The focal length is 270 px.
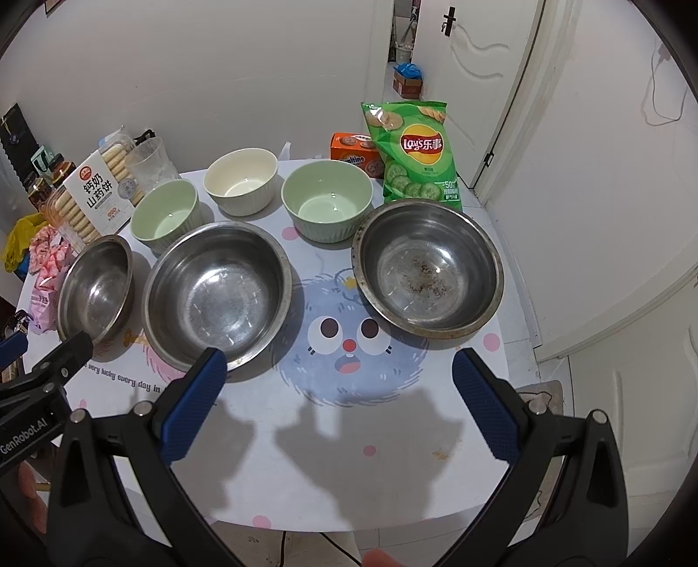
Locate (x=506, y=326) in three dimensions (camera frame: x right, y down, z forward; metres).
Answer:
(0.752, 0.233, 1.012)

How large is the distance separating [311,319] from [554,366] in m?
1.240

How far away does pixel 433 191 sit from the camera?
0.324 metres

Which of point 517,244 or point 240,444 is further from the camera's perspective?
point 517,244

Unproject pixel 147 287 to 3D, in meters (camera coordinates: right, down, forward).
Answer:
(-0.224, 0.016, 0.257)

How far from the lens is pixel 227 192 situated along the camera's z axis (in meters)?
0.397

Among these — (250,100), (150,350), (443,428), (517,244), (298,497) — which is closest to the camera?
(298,497)

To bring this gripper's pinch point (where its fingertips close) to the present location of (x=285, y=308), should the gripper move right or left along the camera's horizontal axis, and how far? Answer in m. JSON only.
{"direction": "left", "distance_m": 0.052}

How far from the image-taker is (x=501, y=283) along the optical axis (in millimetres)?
269

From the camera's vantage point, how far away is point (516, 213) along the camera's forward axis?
3.541 ft

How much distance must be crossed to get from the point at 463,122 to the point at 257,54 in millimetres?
1213

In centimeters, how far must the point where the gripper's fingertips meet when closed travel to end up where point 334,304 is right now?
18.0

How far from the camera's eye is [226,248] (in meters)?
0.316

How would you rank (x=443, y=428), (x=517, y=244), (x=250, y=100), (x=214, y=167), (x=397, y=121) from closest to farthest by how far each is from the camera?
(x=443, y=428)
(x=397, y=121)
(x=214, y=167)
(x=250, y=100)
(x=517, y=244)

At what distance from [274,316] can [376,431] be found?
0.519 feet

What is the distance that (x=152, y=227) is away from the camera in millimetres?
347

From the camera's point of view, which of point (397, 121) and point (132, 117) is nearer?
point (397, 121)

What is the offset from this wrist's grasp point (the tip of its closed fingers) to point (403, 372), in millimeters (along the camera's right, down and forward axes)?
(70, 71, 142)

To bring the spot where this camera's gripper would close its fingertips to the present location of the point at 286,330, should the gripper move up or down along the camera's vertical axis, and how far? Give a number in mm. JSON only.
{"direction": "down", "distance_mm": 27}

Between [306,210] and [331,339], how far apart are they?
19.1cm

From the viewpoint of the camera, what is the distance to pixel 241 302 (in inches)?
12.09

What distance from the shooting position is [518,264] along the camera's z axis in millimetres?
1107

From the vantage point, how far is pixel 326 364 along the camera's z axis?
0.275 meters

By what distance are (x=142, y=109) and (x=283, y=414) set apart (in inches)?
47.05

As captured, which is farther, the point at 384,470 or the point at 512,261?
the point at 512,261

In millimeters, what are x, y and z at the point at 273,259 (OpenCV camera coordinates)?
(-72, -16, 291)

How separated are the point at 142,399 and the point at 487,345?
0.428 meters
